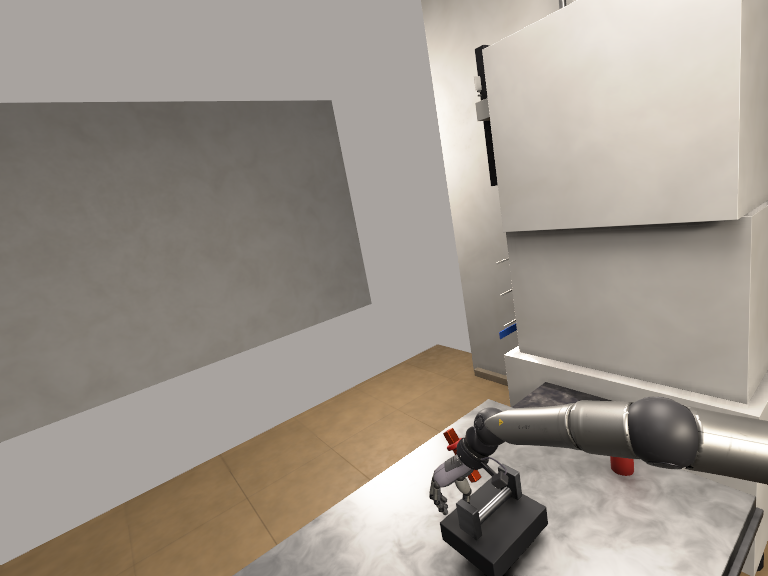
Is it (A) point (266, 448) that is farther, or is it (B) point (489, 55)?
(A) point (266, 448)

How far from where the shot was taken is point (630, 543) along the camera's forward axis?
2.558ft

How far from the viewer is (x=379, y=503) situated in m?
1.004

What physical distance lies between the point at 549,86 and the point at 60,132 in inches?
182.27

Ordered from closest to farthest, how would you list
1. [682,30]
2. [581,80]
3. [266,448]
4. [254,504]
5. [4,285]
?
[682,30]
[581,80]
[254,504]
[266,448]
[4,285]

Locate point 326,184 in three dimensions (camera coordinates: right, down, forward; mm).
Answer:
(-838, -1509, 5703)

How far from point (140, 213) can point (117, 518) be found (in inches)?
124.36

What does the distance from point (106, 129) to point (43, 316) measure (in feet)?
6.653

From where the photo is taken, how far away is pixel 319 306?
18.939 ft

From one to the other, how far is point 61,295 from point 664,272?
5.025m

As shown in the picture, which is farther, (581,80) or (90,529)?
(90,529)

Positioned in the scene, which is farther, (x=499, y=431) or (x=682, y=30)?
(x=682, y=30)

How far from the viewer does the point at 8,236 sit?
12.249ft

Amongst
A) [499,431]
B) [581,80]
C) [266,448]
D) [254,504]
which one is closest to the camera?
[499,431]

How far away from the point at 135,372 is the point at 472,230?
403.0 cm

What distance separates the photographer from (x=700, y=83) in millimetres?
1130

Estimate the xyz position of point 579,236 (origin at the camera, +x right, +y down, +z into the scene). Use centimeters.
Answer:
(79.5, -20.9, 159.0)

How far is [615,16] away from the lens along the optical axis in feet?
4.081

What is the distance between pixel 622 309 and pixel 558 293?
263 millimetres

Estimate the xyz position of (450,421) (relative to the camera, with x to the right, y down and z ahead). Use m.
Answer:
(0.471, 0.945, 2.769)

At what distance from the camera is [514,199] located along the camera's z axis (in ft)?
5.607

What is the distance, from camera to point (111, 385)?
14.131 ft

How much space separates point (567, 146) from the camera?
147.1 cm
